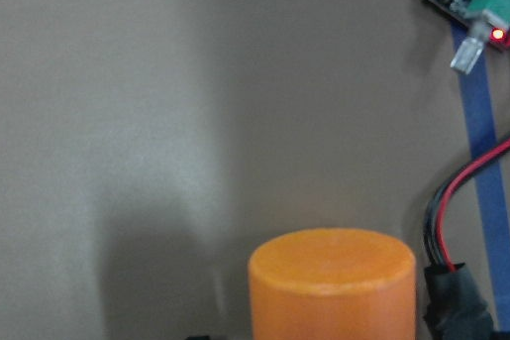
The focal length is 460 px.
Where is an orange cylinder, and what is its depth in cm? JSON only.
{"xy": [333, 291], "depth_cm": 11.2}
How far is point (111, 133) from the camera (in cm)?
13.3
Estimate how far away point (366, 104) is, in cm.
14.5
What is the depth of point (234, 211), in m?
0.144
